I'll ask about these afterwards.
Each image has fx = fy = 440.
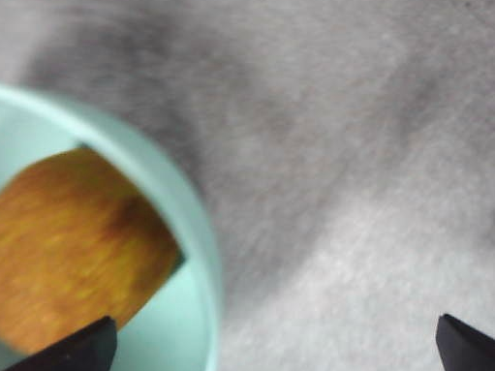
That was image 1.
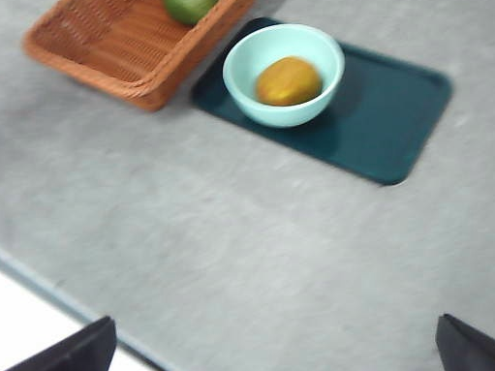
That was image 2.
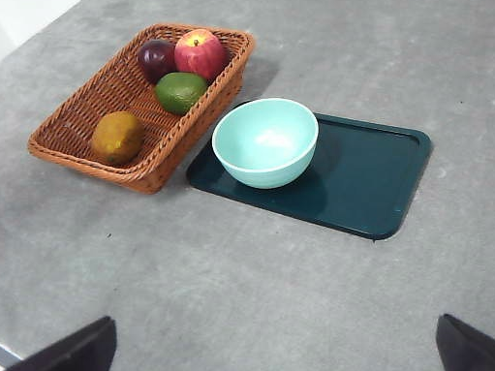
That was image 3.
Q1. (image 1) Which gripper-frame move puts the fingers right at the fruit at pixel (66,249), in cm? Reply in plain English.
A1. 5.9 cm left, 2.2 cm up and 0.7 cm forward to reach the fruit at pixel (66,249).

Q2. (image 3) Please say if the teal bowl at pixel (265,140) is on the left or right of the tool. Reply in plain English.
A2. Left, judging by the image.

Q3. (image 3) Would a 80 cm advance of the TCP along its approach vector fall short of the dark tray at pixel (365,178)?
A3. No

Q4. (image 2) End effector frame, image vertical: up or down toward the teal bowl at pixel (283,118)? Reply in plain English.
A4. Direction: up.

